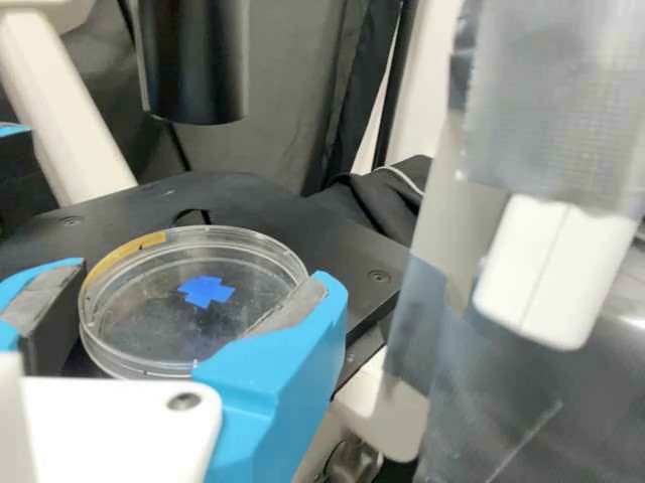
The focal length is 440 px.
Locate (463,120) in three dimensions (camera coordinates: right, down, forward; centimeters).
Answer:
(3.3, -2.9, 10.6)

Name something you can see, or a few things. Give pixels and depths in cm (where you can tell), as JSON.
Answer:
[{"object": "microscope stage", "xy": [353, 256], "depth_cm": 26.0}, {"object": "petri dish", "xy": [140, 337]}]

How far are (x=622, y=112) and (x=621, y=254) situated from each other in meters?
0.02

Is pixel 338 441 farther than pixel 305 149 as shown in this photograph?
No

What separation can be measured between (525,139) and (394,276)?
0.17 meters

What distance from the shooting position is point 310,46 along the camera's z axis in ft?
3.12

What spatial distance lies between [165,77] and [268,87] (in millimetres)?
786

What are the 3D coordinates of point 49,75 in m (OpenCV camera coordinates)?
(-0.188, -0.112, 0.301)

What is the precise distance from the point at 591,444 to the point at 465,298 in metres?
0.04

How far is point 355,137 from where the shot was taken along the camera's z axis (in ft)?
3.54

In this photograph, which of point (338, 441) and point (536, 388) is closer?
point (536, 388)

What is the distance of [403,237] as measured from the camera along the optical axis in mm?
696

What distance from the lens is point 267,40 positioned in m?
0.89

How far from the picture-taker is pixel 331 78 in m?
1.01

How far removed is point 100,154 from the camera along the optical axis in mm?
309

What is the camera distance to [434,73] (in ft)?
3.12

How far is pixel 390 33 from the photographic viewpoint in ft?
3.12

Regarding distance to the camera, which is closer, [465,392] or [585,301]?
[585,301]
